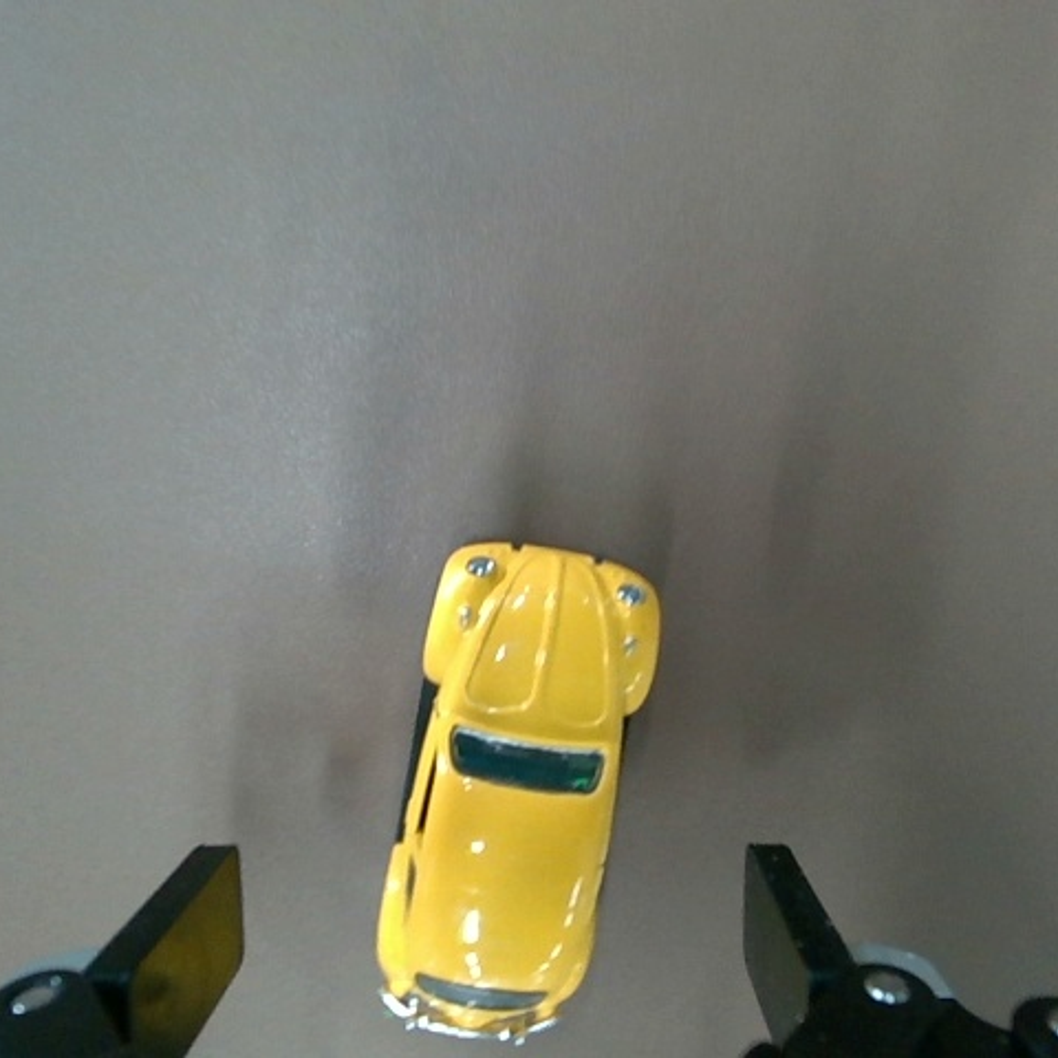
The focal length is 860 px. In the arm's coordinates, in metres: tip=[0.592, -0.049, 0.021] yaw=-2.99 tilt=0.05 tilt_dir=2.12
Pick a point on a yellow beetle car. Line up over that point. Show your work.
Yellow beetle car: pixel (519, 816)
Where the gripper would land: (495, 861)
Gap right in the image ~ 0.004 m
Gap up in the image ~ 0.009 m
Image right, in the arm's axes = (cos(yaw), sin(yaw)) = (cos(-2.99), sin(-2.99)) = (-0.989, -0.151)
Image up, in the arm's axes = (-sin(yaw), cos(yaw)) = (0.151, -0.989)
Move = gap right * image right + gap up * image up = 0.004 * (-0.989, -0.151) + 0.009 * (0.151, -0.989) = (-0.003, -0.010) m
New position = tip + move = (0.592, -0.049) + (-0.003, -0.010) = (0.589, -0.059) m
Length of the move = sqrt((-0.003)**2 + (-0.010)**2) = 0.010 m
Lined up to begin with (within 0.02 m)? 0.010 < 0.02, so yes
